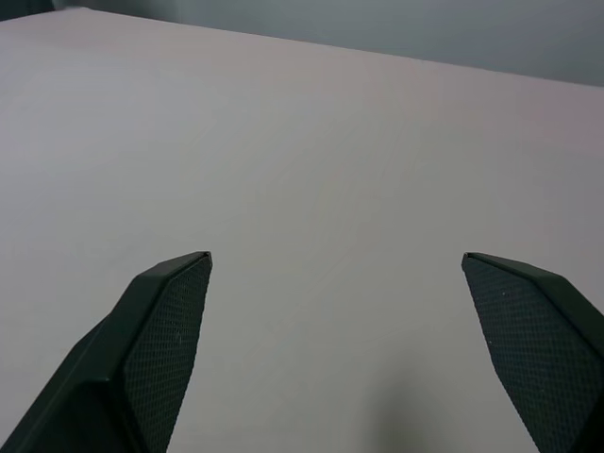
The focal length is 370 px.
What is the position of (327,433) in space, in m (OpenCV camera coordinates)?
(0.011, 0.073, 0.130)

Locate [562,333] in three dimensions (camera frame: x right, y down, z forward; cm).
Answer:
(4.7, 1.9, 6.5)

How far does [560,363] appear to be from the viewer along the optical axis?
0.065 metres

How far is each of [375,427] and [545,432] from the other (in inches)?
3.00

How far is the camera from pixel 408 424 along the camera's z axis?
5.23 inches

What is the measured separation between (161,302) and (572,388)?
7.3 centimetres

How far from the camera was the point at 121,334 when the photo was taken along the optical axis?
0.061m

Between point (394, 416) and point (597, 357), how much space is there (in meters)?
0.092

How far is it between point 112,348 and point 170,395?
0.020 m

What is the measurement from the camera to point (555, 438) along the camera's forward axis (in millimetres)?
65

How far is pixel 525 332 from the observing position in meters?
0.075

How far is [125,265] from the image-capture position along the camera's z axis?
0.195 m

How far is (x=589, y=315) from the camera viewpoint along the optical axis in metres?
0.064

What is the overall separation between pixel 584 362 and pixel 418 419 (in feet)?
0.287

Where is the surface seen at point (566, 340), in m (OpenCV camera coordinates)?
(0.047, 0.020, 0.064)

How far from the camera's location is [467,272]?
9.9cm

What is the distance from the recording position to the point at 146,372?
0.063 metres
